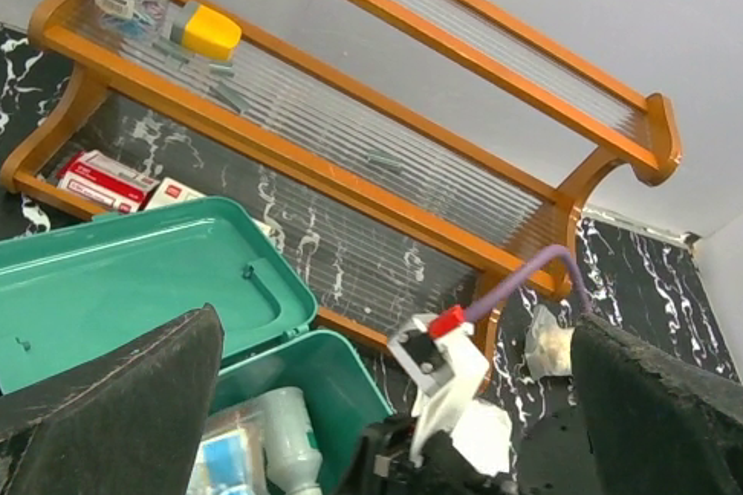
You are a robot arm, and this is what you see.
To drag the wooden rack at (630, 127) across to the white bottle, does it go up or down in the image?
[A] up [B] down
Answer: B
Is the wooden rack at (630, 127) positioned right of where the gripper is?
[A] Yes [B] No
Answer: A
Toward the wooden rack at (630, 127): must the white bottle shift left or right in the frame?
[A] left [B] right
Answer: B
